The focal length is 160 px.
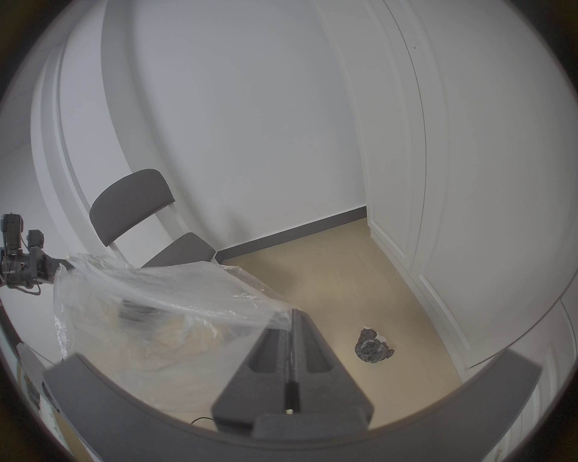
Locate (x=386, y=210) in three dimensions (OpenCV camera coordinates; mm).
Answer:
(406, -84, 574)

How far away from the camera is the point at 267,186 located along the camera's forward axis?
902 millimetres

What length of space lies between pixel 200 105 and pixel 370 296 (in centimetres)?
127.2

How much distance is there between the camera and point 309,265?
2.816ft

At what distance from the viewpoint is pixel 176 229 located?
77.9 centimetres

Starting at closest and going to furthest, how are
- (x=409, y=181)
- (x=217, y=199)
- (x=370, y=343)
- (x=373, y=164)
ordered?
(x=370, y=343) < (x=409, y=181) < (x=373, y=164) < (x=217, y=199)

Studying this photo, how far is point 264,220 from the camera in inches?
40.26

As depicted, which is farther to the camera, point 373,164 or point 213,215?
point 213,215

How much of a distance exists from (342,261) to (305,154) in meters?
0.622

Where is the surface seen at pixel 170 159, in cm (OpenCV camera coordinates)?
(-72.8, -44.5, 76.0)

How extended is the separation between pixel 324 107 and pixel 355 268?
85.9 cm

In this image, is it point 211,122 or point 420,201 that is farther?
point 211,122

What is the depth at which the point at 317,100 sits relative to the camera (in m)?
0.659

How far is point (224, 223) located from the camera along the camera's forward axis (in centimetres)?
101.7

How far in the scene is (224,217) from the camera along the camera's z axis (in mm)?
992

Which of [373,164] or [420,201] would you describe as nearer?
[420,201]

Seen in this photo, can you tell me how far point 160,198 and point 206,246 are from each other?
370 millimetres

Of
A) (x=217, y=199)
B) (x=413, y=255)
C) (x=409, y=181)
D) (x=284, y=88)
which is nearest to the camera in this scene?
(x=409, y=181)

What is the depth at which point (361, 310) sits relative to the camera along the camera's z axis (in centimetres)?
55.2

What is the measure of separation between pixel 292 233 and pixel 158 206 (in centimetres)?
80.6

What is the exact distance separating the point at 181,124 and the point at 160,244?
2.317 feet

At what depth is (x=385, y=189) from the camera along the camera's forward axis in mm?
533

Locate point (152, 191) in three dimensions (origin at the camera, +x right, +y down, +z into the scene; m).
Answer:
(-0.591, -0.173, 0.529)
